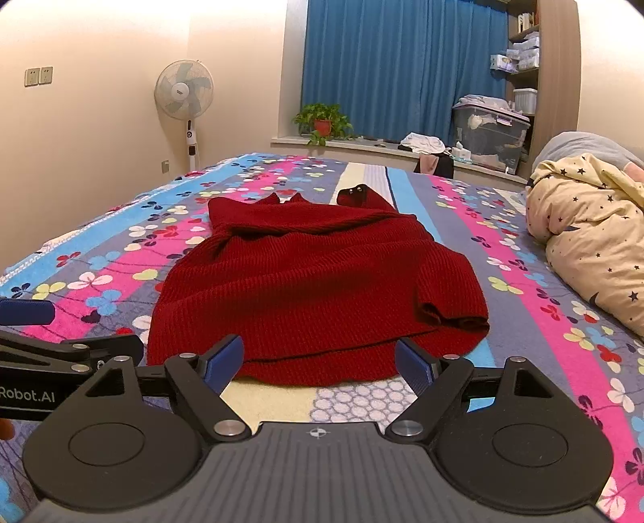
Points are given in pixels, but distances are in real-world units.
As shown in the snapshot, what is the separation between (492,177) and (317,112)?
1.370 m

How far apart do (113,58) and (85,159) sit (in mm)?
646

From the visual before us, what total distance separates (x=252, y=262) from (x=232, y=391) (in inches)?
8.44

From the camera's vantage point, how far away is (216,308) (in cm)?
33.0

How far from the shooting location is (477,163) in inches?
74.56

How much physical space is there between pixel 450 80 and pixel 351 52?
902mm

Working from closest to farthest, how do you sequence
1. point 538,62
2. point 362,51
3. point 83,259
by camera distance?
1. point 83,259
2. point 538,62
3. point 362,51

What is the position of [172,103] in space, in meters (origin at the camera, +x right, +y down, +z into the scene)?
(-0.994, -1.126, 1.652)

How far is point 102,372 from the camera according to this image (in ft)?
0.228

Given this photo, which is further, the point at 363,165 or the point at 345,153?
the point at 345,153

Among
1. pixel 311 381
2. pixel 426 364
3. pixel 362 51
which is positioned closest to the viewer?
pixel 426 364

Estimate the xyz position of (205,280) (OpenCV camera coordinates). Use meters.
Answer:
(-0.159, 0.016, 0.403)

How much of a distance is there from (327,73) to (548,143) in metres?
2.104

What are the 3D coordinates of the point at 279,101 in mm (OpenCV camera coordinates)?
(-286, -1210, 1924)

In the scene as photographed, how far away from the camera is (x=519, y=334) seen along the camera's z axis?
38.7 cm

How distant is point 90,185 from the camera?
1317 mm

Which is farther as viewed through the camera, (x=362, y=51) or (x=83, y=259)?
(x=362, y=51)

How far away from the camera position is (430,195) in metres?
1.133

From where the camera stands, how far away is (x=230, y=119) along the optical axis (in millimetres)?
1958

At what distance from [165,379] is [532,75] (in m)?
2.750

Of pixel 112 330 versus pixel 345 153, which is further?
pixel 345 153

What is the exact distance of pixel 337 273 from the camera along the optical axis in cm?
41.6

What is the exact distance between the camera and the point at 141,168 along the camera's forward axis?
5.681ft
